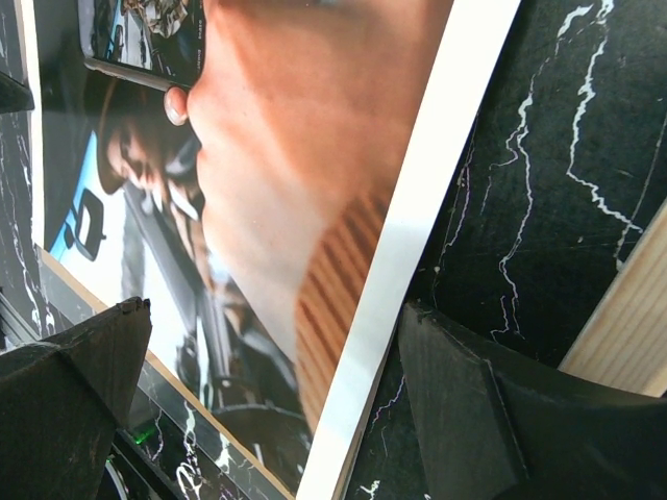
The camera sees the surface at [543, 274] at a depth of 125 mm.
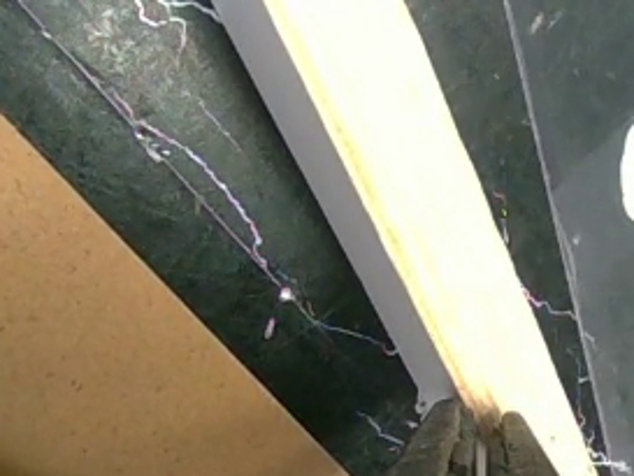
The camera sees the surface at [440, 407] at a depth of 142 mm.
